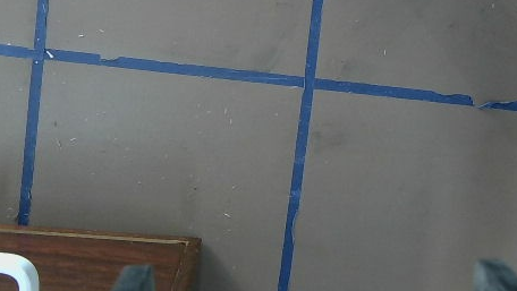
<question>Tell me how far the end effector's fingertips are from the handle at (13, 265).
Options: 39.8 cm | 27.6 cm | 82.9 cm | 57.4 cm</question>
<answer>27.6 cm</answer>
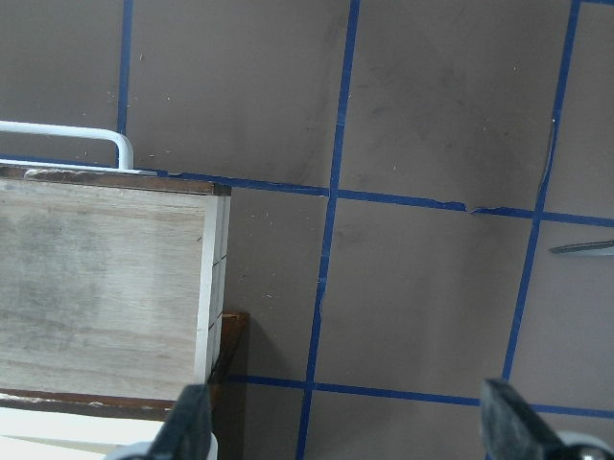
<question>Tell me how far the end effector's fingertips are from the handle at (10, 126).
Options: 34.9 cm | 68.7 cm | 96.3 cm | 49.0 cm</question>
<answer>34.9 cm</answer>
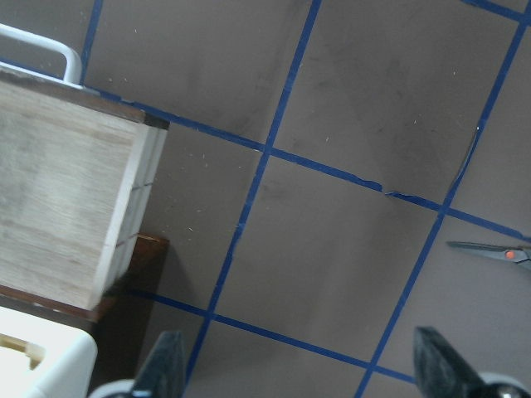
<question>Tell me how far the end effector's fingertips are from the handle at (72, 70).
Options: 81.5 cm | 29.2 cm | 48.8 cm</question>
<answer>29.2 cm</answer>
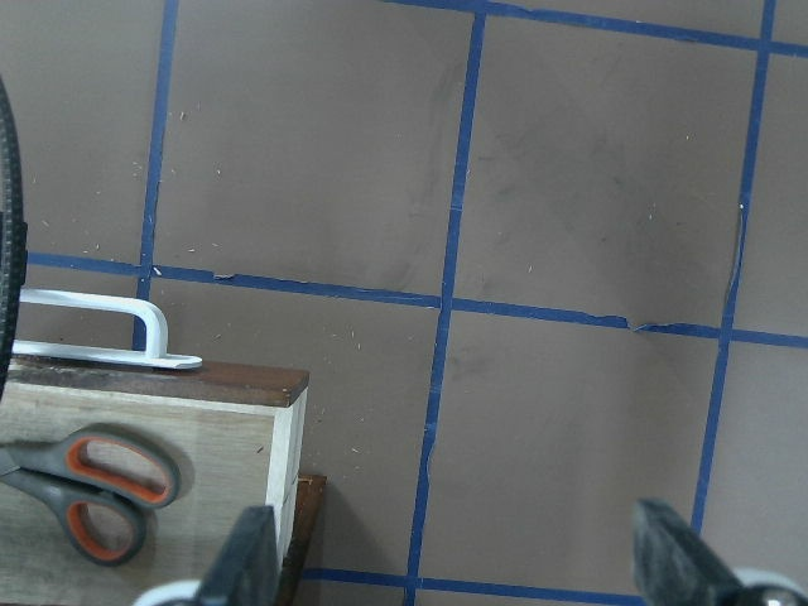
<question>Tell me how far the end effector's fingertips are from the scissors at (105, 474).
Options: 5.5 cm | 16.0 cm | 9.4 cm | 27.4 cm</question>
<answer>27.4 cm</answer>
